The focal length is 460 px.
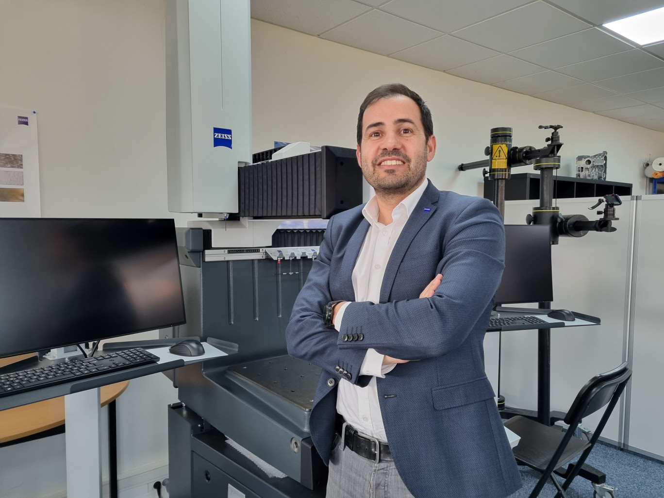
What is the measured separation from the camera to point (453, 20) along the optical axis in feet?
9.17

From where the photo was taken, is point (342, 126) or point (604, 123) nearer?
point (342, 126)

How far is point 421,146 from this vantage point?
1.13m

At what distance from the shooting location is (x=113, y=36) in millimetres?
2236

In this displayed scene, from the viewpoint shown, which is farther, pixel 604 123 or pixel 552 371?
pixel 604 123

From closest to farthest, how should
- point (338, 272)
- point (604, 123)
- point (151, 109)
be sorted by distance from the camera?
point (338, 272)
point (151, 109)
point (604, 123)

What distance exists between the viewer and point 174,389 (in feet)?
8.18

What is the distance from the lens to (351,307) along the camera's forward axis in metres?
1.02

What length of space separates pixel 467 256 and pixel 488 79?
354 centimetres

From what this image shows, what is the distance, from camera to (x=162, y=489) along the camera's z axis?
7.86 feet

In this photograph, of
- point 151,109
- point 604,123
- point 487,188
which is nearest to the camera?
point 151,109

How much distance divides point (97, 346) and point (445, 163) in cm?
316

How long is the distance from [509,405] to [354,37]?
2.74m

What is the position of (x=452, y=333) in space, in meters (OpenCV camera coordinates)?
(0.24, 0.17, 0.93)

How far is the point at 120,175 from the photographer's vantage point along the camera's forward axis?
2293mm

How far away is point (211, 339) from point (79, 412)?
41 centimetres

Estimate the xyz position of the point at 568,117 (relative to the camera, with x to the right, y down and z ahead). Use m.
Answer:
(2.59, -1.44, 5.02)

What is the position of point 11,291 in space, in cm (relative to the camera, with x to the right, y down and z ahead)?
(-76, 10, 109)

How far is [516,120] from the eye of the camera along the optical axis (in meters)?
4.44

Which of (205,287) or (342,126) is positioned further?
(342,126)

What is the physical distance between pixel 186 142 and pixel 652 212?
8.54 ft

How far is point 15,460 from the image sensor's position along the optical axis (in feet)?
6.62

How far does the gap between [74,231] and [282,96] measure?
1981 millimetres
